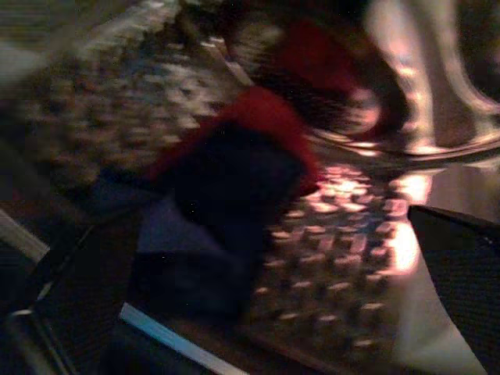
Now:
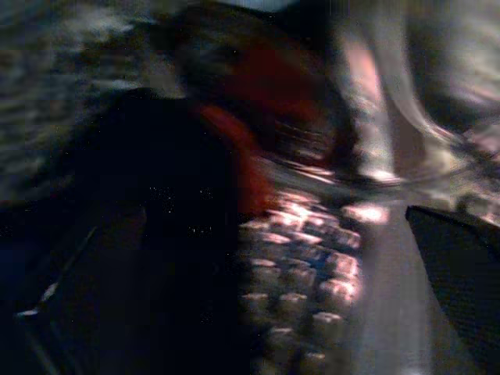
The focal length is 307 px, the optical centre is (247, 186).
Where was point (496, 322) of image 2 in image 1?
on the gripper
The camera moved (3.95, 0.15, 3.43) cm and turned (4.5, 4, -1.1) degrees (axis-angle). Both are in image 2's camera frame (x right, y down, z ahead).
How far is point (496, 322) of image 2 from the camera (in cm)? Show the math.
In image 1: it moves with the camera, so can't triangulate
Depth ≈ 5.7 cm
